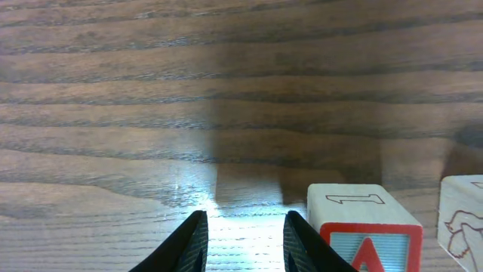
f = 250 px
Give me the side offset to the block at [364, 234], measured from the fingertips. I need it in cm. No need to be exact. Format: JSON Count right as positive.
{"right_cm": 4}
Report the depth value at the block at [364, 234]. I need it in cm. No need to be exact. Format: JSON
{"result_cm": 8}
